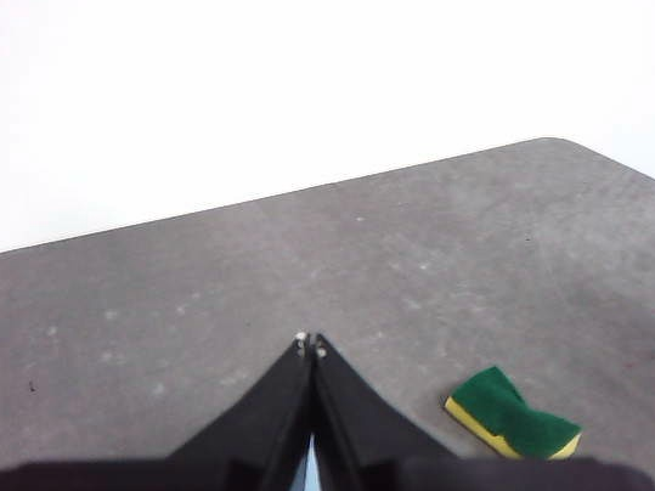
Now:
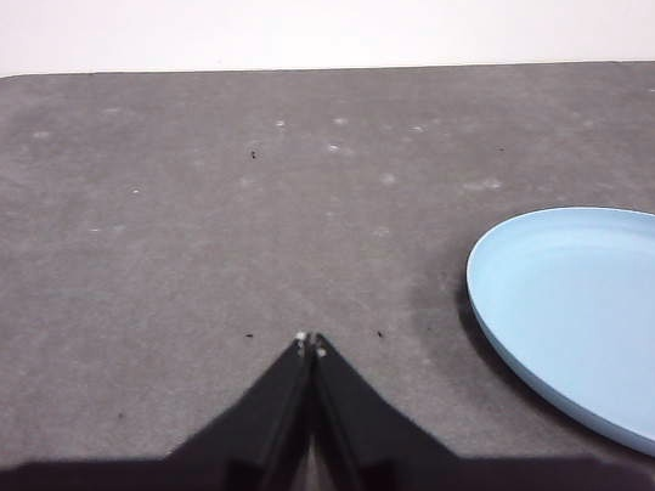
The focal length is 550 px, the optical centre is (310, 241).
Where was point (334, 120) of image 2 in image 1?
[103, 316]
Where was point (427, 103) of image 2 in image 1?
[184, 273]
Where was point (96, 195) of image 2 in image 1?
out of view
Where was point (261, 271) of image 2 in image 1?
out of view
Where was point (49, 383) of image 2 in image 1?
out of view
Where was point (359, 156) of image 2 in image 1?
[129, 364]
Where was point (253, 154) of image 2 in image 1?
[28, 387]
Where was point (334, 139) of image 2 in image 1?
[105, 344]
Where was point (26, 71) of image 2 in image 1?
out of view
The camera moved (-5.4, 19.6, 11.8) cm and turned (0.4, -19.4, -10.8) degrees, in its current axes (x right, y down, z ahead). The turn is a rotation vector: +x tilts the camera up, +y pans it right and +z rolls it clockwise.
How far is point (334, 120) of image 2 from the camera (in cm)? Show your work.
Match in image 1: (103, 316)
Lens distortion: small
Corrected for the turn = (103, 316) rotated by (-0.4, 19.4, 10.8) degrees = (287, 294)
Parallax in y = 294 - 120 = 174 px
Pixels from centre = 294 - 241 = 53 px
Depth = (focal length × move down - pixels from centre × move ahead) / parallax = (550 × 19.6 - 53 × 11.8) / 174 = (10780 - 625.4) / 174 = 10154.6 / 174 = 58.4 cm
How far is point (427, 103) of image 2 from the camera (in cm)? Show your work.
Match in image 1: (184, 273)
Lens distortion: small
Corrected for the turn = (184, 273) rotated by (-0.4, 19.4, 10.8) degrees = (367, 270)
Parallax in y = 270 - 103 = 167 px
Pixels from centre = 270 - 241 = 29 px
Depth = (focal length × move down - pixels from centre × move ahead) / parallax = (550 × 19.6 - 29 × 11.8) / 167 = (10780 - 342.2) / 167 = 10437.8 / 167 = 62.5 cm
